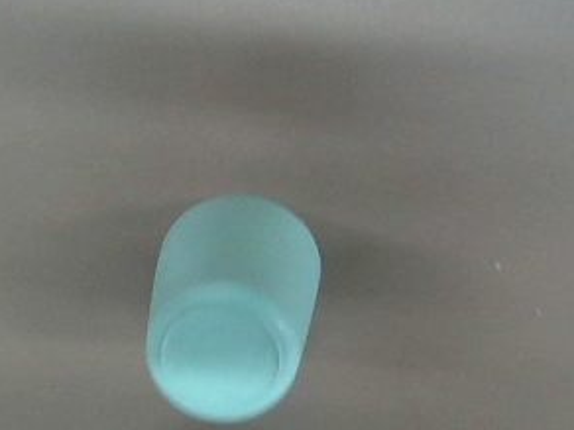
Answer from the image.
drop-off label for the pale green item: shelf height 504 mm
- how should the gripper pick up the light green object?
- grip gently around its sides
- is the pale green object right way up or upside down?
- it's upside down, with its closed base facing up.
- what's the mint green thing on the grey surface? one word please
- cup
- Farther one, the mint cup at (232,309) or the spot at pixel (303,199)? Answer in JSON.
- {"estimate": "spot at pixel (303,199)"}
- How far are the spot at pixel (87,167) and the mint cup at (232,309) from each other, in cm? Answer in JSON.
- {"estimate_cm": 11.5}
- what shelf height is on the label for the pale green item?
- the label says the shelf height is 504 mm.
